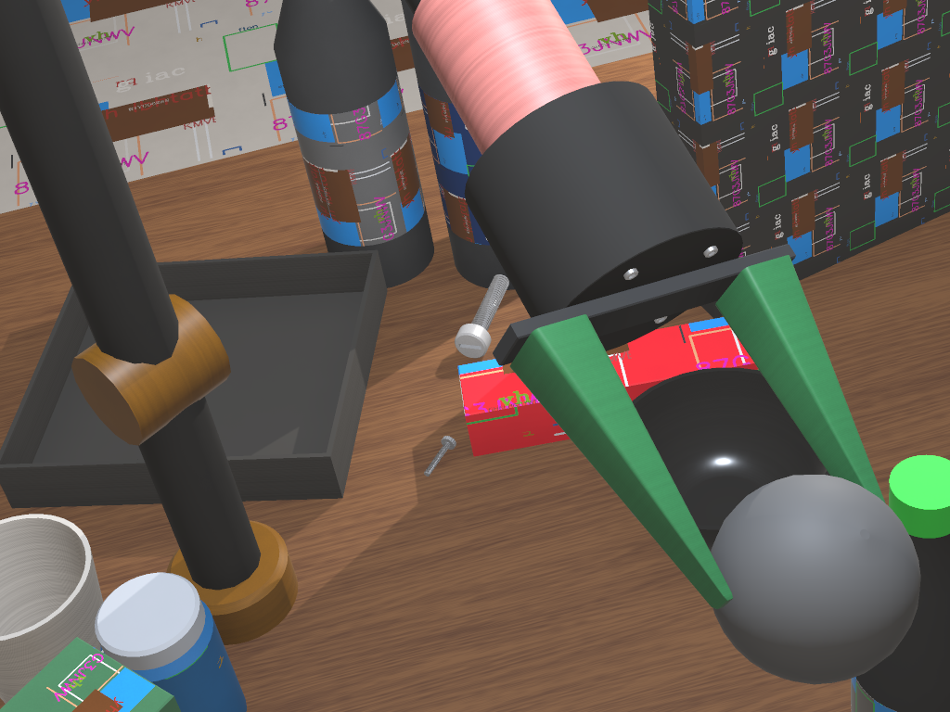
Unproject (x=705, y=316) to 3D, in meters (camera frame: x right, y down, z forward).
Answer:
(0.154, -0.026, 1.105)

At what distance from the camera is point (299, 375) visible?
3.669 feet

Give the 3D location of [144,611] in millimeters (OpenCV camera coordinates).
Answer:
(-170, 132, 852)

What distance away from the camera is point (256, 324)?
116.6cm

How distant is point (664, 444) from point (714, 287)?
1.387ft

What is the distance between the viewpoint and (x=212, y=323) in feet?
3.85

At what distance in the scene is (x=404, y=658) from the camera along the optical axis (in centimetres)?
92.9

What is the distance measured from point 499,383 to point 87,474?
265mm

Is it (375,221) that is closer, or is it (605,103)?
(605,103)

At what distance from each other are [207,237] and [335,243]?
141 mm

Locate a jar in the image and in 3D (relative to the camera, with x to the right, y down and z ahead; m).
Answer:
(170, 642), at (-0.154, 0.144, 0.835)

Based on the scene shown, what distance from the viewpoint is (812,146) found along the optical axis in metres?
1.05

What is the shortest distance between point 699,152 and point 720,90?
0.04m

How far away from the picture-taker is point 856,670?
0.51 metres

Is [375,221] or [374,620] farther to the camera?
[375,221]

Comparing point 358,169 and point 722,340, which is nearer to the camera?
point 722,340

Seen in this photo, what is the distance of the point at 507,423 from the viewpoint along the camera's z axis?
3.356ft

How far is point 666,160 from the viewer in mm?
554
